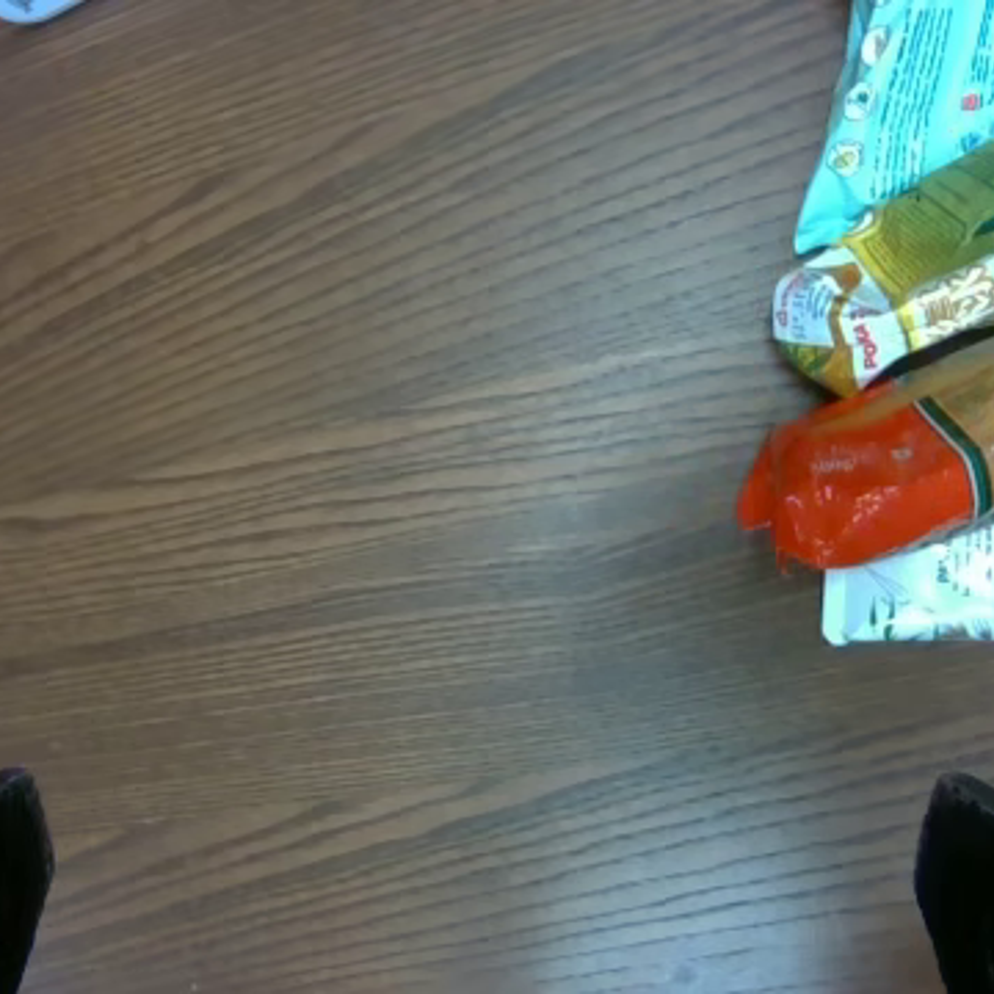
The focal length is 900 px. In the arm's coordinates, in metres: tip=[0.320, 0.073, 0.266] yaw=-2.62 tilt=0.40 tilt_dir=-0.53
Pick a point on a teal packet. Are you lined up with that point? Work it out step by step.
Teal packet: at (945, 81)
Spot straight below the gripper: (624, 522)
Error right in the image ~ 0.108 m
Error up in the image ~ 0.159 m
Image right, in the arm's axes = (cos(yaw), sin(yaw)) = (cos(-2.62), sin(-2.62)) = (-0.867, -0.498)
Image up, in the arm's axes = (-sin(yaw), cos(yaw)) = (0.498, -0.867)
Move = error right * image right + error up * image up = 0.108 * (-0.867, -0.498) + 0.159 * (0.498, -0.867) = (-0.014, -0.192) m
Goal = tip + move = (0.320, 0.073) + (-0.014, -0.192) = (0.306, -0.119) m
Distance to move = sqrt((-0.014)**2 + (-0.192)**2) = 0.193 m
Lined up (within 0.02 m)? 0.193 >= 0.02, so no
